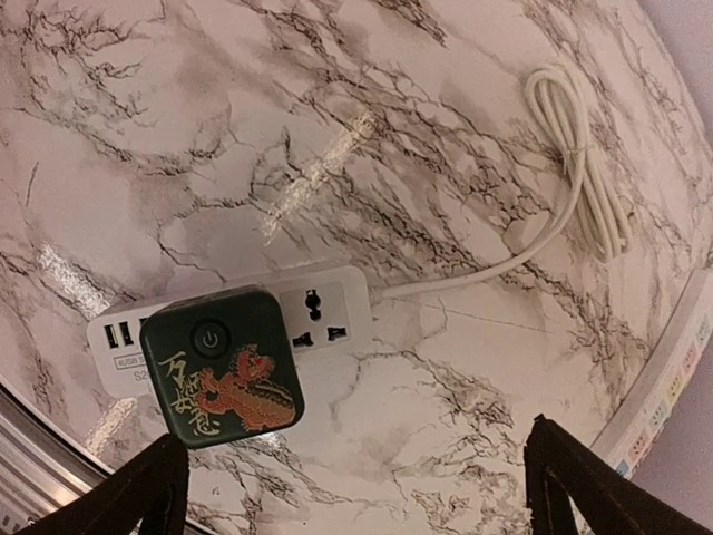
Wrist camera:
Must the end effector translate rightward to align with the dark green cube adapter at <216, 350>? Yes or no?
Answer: No.
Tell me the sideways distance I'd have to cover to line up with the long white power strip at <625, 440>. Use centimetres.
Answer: The left/right gap between the gripper fingers and the long white power strip at <625, 440> measures 29.4cm to the right.
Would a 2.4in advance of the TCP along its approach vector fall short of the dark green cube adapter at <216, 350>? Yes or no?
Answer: No.
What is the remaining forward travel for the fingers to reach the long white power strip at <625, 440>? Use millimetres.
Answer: The fingertips would come level with the long white power strip at <625, 440> after a forward move of 129mm.
